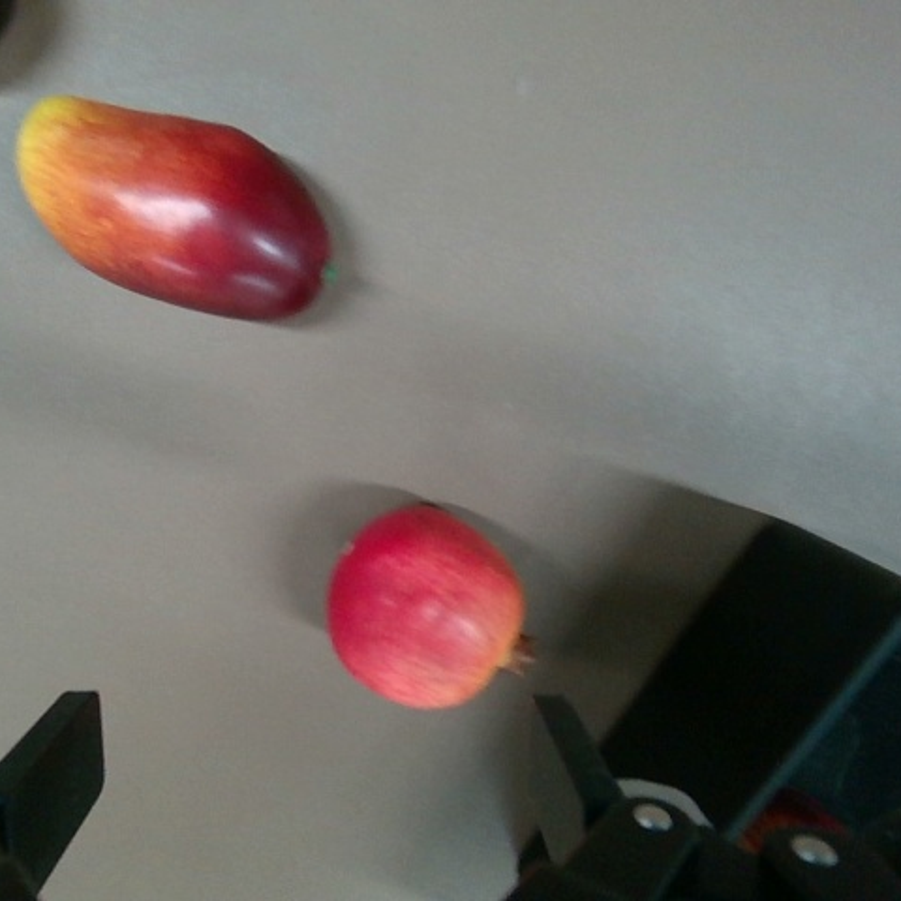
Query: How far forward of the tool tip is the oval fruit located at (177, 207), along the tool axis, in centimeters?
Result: 9.3 centimeters.
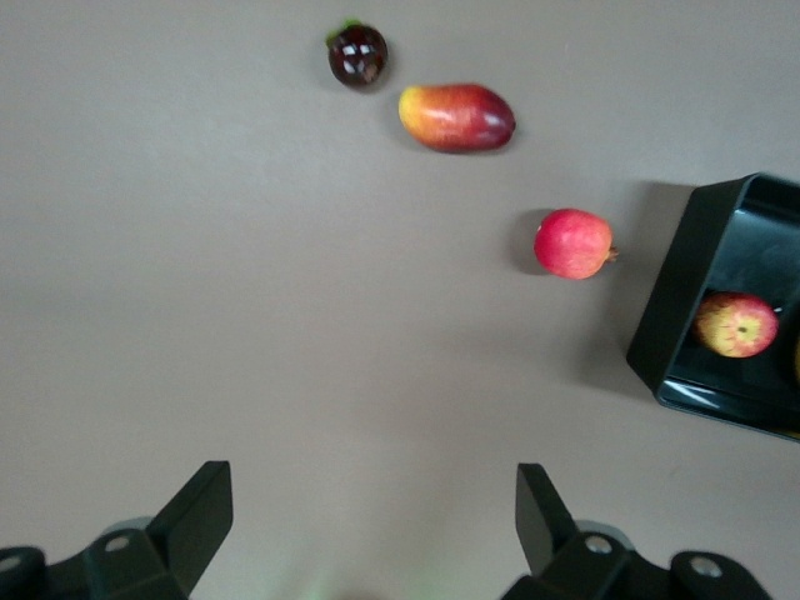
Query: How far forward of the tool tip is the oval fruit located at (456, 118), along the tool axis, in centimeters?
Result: 33.9 centimeters.
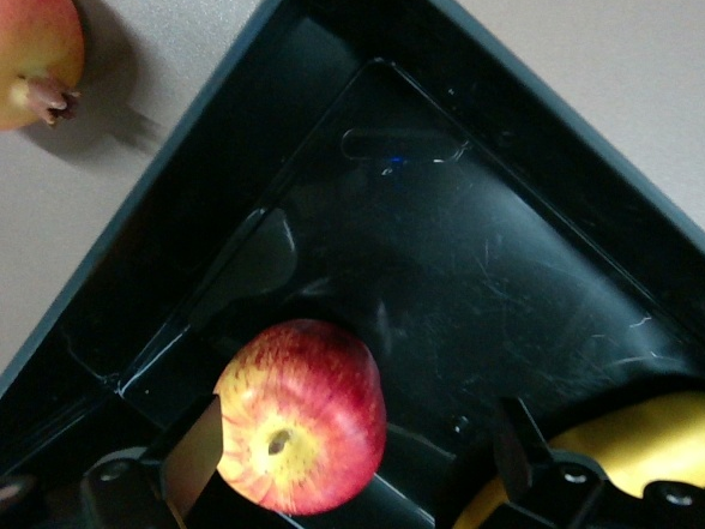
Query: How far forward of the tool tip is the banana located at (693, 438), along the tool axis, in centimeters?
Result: 3.3 centimeters.
